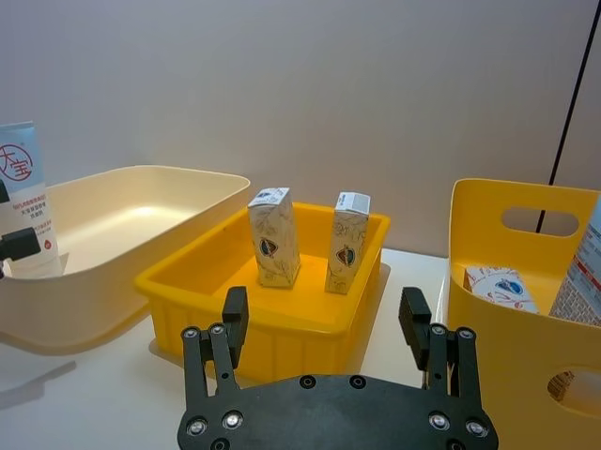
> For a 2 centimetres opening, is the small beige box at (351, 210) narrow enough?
No
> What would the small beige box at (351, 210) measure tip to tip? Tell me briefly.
Approximately 11.0 centimetres.
